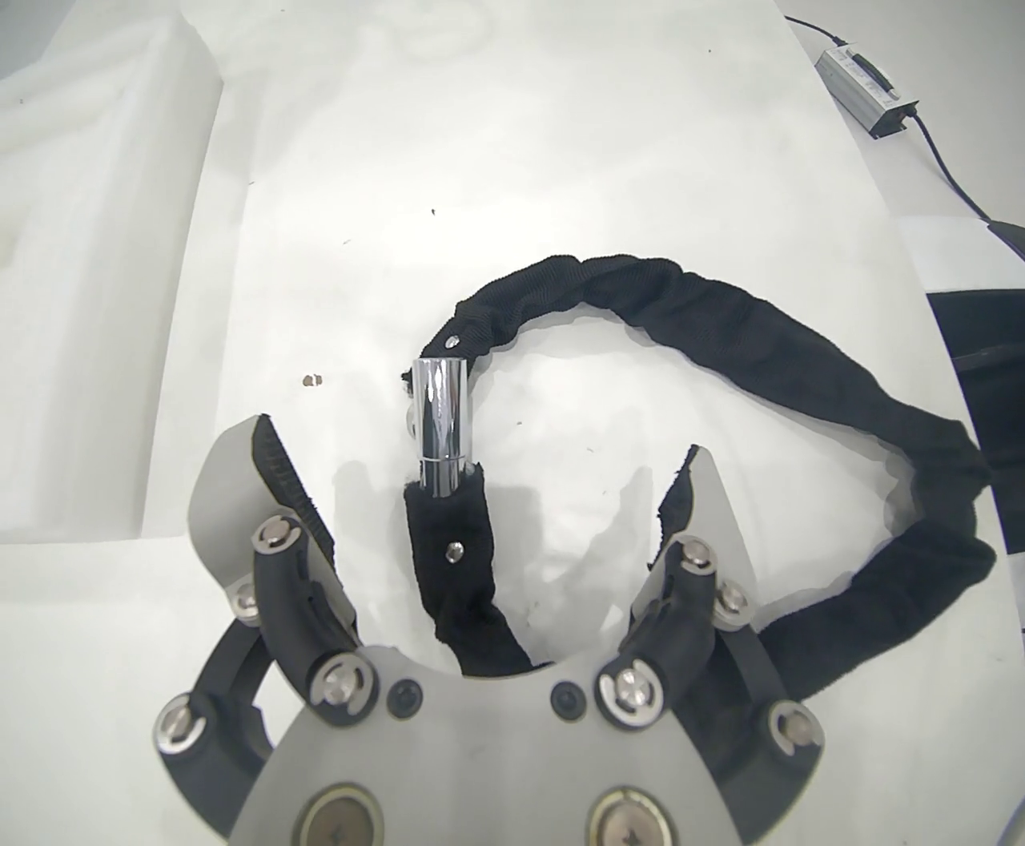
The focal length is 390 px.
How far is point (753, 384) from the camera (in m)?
0.153
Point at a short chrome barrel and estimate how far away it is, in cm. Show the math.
Position in the image: (440, 421)
Endpoints: (438, 357), (445, 496)
Apparent size = sqrt((445 - 438)^2 + (496 - 357)^2) = 139 px
Real size: about 4.7 cm
Depth = focal length * real size / apparent size = 390 * 4.7 / 139 = 13.2 cm
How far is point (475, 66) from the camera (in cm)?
22.0
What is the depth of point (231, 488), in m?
0.087
